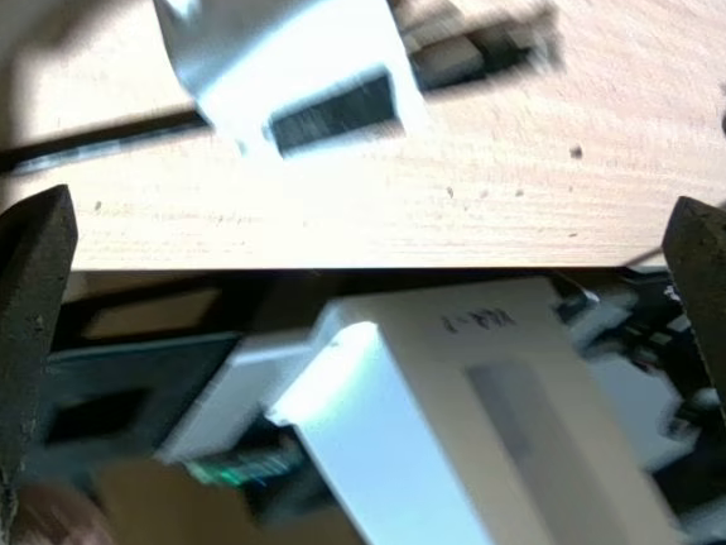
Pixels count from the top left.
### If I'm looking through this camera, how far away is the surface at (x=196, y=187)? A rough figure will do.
It's about 0.25 m away.

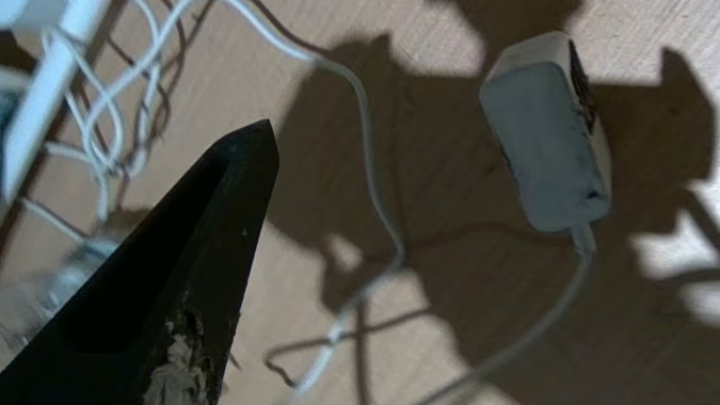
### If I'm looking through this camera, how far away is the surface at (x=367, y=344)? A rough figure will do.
It's about 0.31 m away.

